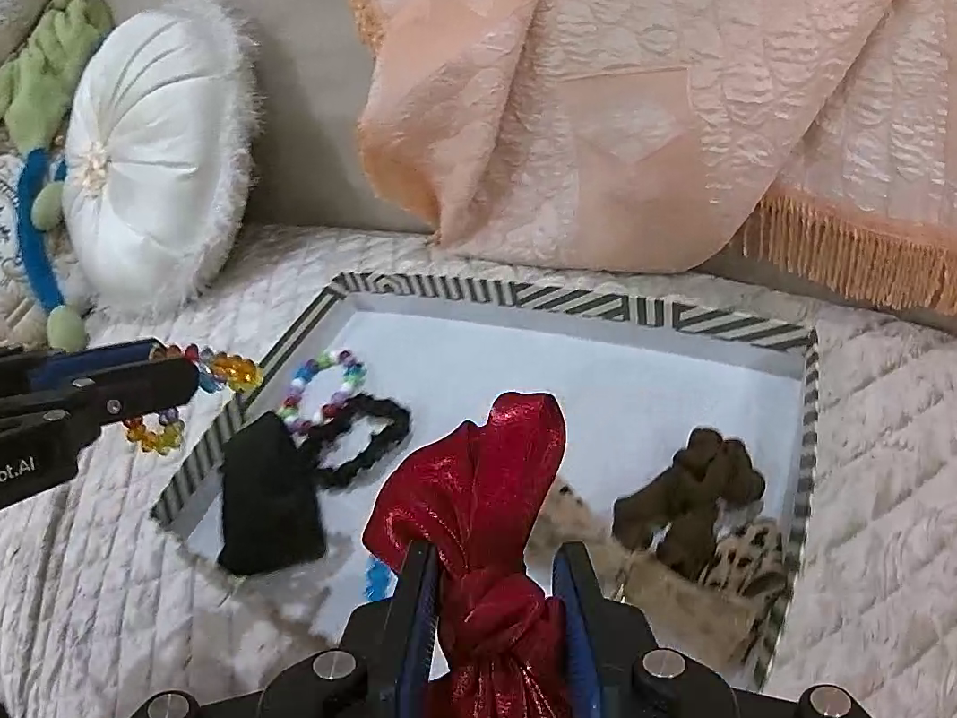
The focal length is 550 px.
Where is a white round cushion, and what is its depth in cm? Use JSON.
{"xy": [164, 108], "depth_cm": 40.3}
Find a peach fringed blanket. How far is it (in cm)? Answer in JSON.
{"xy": [657, 28], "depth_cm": 24.8}
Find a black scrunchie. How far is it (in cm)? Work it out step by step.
Location: (363, 403)
Edges: (311, 471), (396, 403)
Apparent size = √((396 - 311)² + (471 - 403)²) = 109 px
Actual size ≈ 6.4 cm
Depth = focal length × actual size / apparent size = 550 × 6.4 / 109 = 32.3 cm
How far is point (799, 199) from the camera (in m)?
0.258
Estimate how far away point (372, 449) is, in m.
0.300
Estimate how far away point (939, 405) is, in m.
0.234
